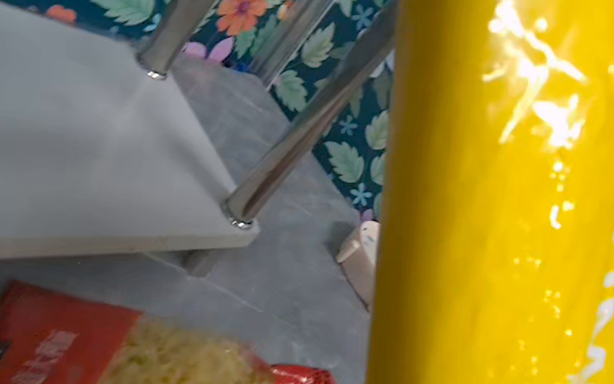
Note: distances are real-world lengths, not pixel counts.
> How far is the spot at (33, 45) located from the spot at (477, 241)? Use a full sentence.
The direct distance between the spot at (33, 45) and the spot at (477, 241) works out to 40.3 cm.
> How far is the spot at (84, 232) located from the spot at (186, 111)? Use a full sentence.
The direct distance between the spot at (84, 232) and the spot at (186, 111) works out to 19.5 cm.
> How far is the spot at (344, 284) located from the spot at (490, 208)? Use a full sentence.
The direct distance between the spot at (344, 284) and the spot at (490, 208) works out to 53.9 cm.
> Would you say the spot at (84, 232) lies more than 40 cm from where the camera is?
no
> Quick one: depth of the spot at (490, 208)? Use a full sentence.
The distance from the camera to the spot at (490, 208) is 8.1 cm.
